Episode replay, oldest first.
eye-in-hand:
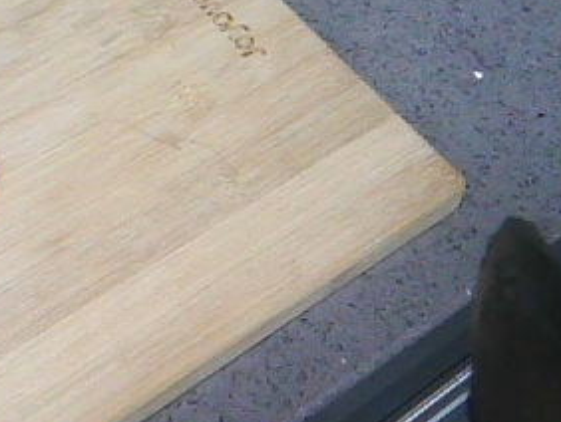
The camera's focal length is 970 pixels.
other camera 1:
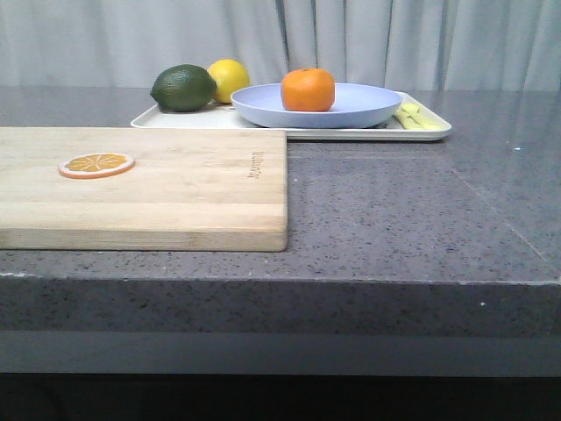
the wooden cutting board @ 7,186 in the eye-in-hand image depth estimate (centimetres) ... 32.2
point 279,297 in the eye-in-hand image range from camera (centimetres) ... 31.3
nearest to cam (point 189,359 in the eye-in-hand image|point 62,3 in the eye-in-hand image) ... point 189,359 in the eye-in-hand image
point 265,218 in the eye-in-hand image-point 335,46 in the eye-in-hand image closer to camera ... point 265,218 in the eye-in-hand image
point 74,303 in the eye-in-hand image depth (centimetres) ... 30.4
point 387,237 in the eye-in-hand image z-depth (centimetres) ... 32.7
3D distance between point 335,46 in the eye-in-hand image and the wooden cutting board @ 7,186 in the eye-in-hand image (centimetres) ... 14.0
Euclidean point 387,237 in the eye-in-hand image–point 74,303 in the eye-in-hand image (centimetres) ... 10.3
